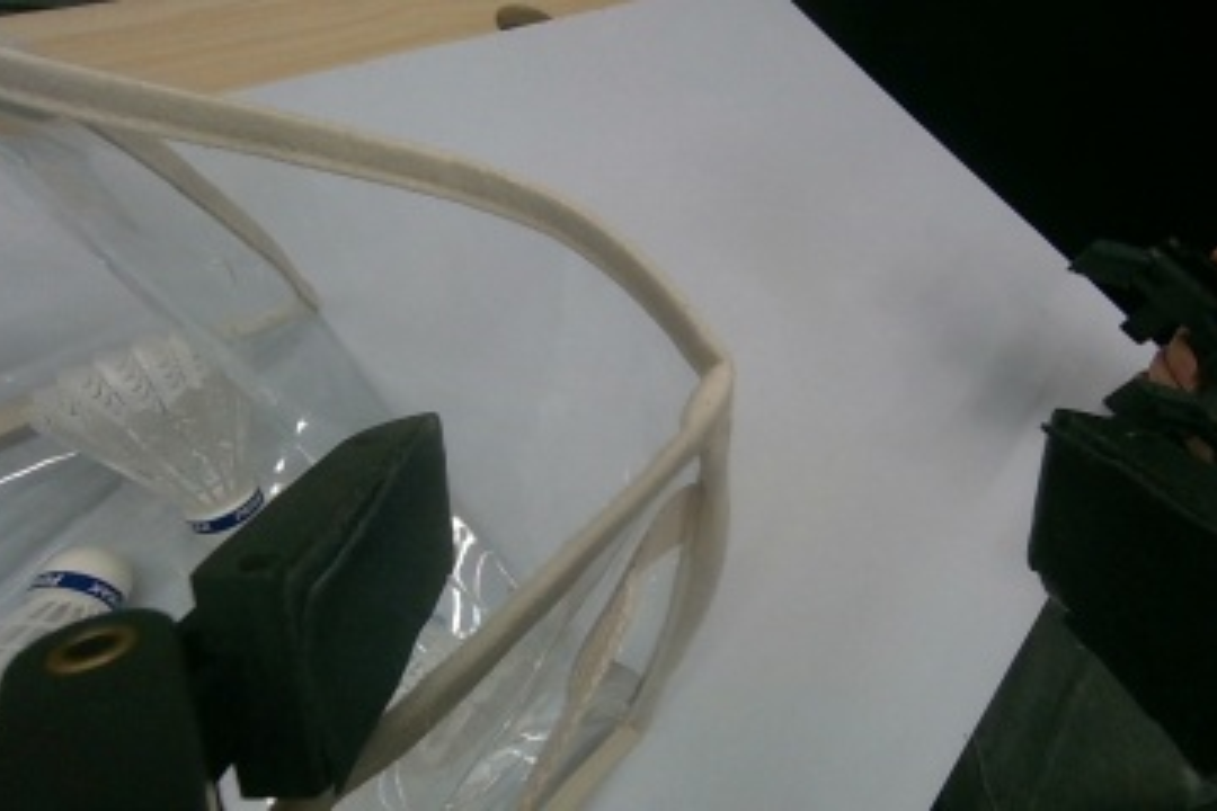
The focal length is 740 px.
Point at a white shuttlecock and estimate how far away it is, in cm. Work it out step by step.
Position in the image: (143, 410)
Edge pixels: (130, 477), (205, 360)
Span in the image = sqrt((205 - 130)^2 + (477 - 360)^2) = 139 px
Physical span ≈ 4.7 cm
Depth = focal length * physical span / span in the image = 740 * 4.7 / 139 = 25.0 cm
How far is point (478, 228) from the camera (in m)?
0.402
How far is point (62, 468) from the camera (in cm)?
27.2
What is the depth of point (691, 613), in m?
0.211
